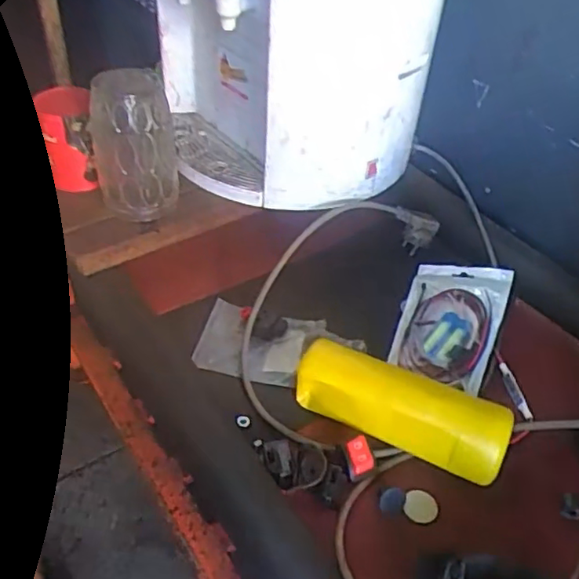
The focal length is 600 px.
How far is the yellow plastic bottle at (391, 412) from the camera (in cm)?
48.1
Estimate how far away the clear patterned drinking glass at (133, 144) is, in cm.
57.9
